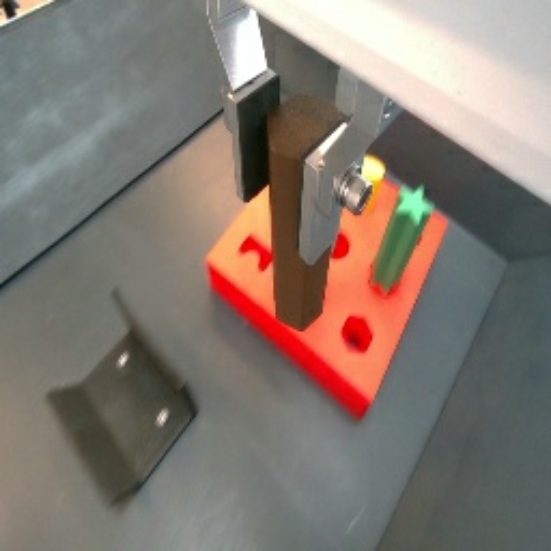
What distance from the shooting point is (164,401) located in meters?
0.384

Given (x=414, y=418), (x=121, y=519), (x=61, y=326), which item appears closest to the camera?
(x=121, y=519)

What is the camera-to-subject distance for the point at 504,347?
0.390 metres

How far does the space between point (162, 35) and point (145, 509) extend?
525 millimetres

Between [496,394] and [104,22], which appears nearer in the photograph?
[496,394]

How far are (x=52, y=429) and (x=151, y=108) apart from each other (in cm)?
38.0

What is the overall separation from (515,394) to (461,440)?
0.215 ft

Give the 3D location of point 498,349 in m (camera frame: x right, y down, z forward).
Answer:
(0.271, 0.066, 0.394)

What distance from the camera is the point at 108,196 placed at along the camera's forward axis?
0.514m

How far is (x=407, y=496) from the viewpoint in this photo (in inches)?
13.49

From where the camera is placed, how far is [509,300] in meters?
0.434

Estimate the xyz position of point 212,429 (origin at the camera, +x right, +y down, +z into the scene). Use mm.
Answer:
(-65, 131, 379)

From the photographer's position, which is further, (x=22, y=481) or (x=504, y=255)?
(x=504, y=255)

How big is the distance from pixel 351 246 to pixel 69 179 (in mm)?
409

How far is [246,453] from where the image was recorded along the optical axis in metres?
0.369

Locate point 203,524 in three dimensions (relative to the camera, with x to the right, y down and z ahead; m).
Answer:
(-0.067, 0.190, 0.340)

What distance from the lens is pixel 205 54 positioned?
59.2 centimetres

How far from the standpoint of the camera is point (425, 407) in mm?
394

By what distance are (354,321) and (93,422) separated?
304mm

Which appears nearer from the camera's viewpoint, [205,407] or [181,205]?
[205,407]

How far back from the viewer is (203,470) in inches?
14.21

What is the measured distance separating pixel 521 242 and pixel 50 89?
680 millimetres

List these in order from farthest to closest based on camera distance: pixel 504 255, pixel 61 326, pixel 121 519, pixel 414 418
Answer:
pixel 504 255, pixel 61 326, pixel 414 418, pixel 121 519
